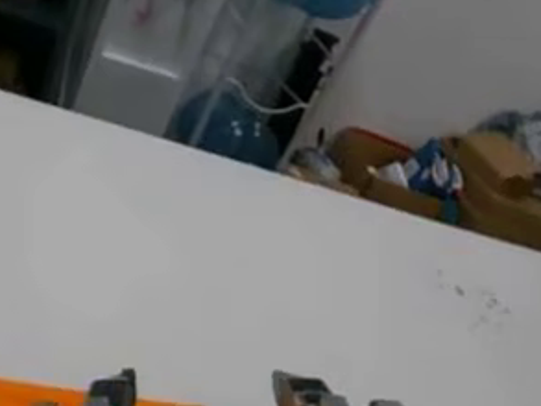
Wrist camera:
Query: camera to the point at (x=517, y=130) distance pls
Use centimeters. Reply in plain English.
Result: From the viewpoint of this photo, the point at (x=517, y=130) is 263.6 cm away.
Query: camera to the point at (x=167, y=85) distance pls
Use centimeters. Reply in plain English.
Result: From the viewpoint of this photo, the point at (x=167, y=85) is 174.4 cm away.
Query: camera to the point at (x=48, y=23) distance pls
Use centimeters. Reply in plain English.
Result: From the viewpoint of this photo, the point at (x=48, y=23) is 160.6 cm away.
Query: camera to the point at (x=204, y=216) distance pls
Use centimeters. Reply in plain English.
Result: From the viewpoint of this photo, the point at (x=204, y=216) is 58.7 cm away.
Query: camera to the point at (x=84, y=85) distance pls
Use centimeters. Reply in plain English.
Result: From the viewpoint of this photo, the point at (x=84, y=85) is 166.1 cm away.
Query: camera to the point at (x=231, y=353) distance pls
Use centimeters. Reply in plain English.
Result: From the viewpoint of this photo, the point at (x=231, y=353) is 45.7 cm away.
